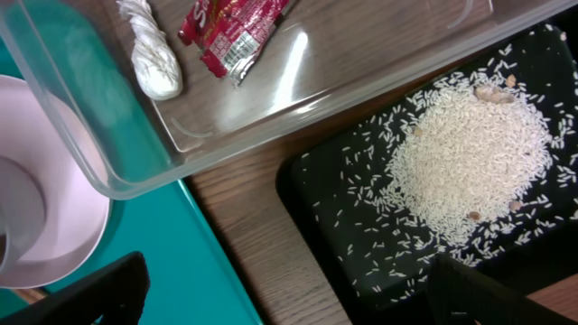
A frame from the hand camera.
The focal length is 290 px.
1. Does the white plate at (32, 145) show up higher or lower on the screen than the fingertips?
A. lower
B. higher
B
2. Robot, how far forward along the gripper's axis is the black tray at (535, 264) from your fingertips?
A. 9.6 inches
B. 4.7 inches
B
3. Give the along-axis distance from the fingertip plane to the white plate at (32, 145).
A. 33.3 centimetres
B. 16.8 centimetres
B
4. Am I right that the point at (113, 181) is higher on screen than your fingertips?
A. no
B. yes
B
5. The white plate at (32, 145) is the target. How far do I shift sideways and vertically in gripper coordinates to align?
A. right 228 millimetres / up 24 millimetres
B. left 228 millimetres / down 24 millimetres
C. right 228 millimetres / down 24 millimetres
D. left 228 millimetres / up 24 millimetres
B
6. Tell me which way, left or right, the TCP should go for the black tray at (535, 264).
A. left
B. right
B
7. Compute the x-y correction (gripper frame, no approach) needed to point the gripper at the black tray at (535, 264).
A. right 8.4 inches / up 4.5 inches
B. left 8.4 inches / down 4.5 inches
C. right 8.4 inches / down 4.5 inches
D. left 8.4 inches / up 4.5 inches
C
